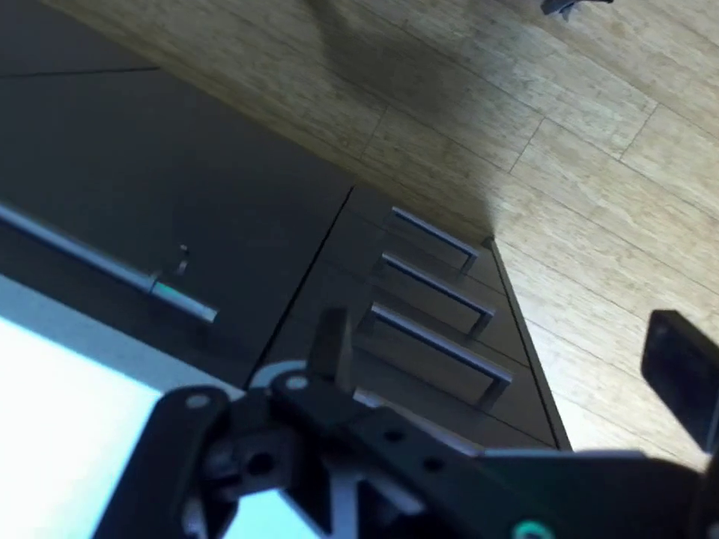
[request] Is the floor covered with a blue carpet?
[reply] No, it isn't.
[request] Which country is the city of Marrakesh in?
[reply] Marrakesh is in Morocco.
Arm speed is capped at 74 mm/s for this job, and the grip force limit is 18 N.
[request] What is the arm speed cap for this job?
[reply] 74 mm/s
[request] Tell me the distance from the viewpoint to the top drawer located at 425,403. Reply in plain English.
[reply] It's about 51.5 cm away.
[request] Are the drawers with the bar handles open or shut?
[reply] Shut.
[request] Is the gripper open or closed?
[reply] The gripper is open.
